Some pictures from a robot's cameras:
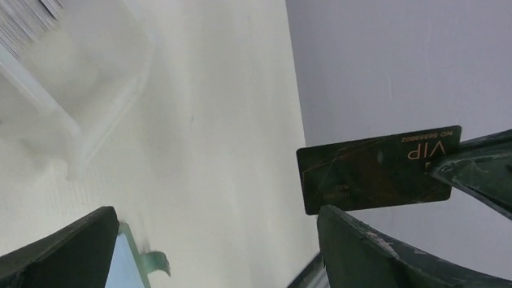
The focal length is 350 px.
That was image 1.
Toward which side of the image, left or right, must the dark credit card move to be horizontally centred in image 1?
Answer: Left.
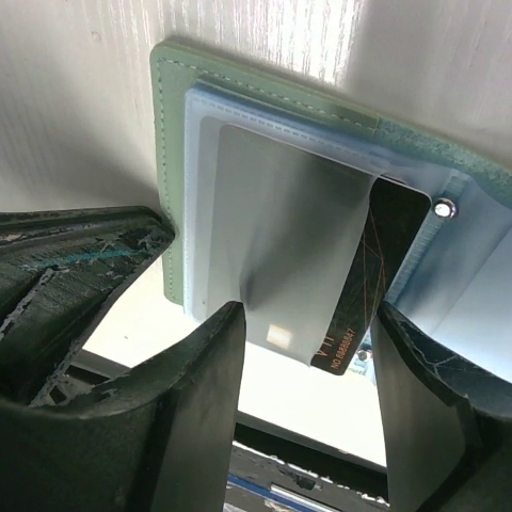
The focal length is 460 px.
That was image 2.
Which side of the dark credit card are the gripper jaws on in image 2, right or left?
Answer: Left.
